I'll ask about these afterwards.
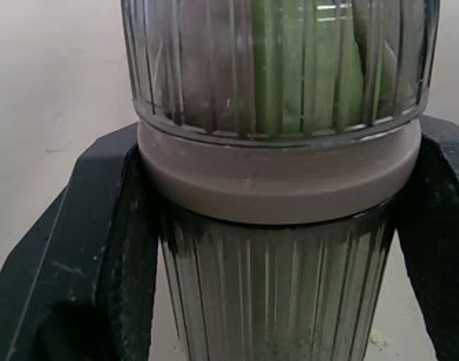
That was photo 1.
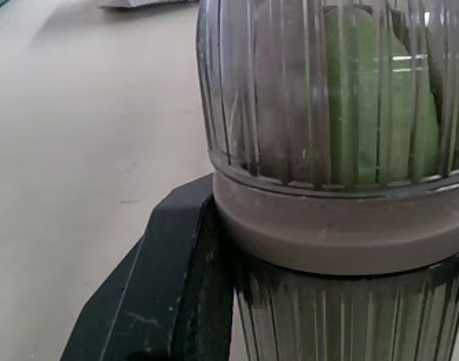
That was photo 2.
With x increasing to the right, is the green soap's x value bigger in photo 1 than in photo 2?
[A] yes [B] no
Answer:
B
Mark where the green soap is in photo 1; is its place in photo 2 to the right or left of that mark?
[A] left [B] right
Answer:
B
